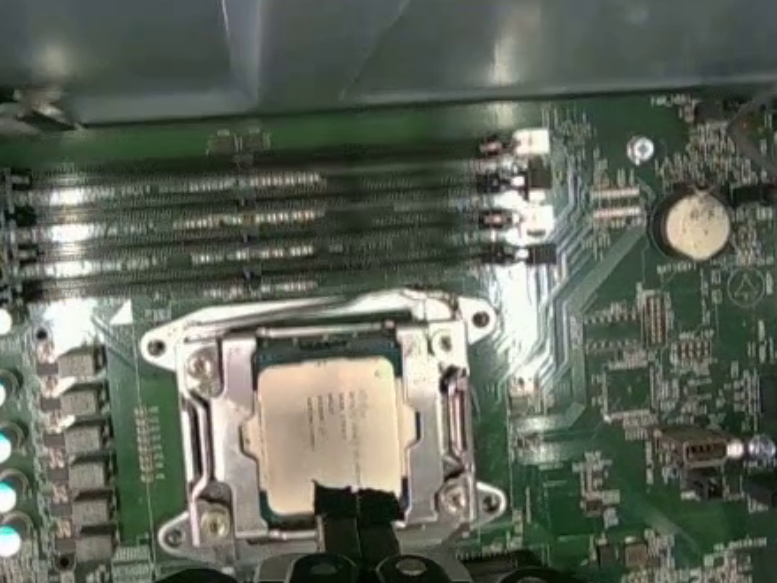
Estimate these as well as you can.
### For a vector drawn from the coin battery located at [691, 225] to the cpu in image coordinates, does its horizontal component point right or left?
Left

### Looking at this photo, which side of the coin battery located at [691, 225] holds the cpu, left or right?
Left

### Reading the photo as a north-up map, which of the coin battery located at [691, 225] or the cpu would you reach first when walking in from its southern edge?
The cpu

